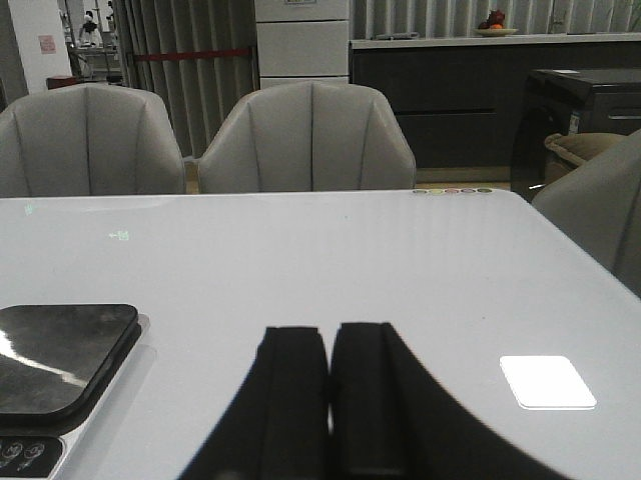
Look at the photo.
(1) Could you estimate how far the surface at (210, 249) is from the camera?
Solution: 660 mm.
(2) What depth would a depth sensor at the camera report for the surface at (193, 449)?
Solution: 342 mm.
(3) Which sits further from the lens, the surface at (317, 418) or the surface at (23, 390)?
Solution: The surface at (23, 390).
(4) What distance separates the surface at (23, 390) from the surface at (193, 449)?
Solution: 128 mm.
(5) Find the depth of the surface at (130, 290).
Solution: 560 mm.
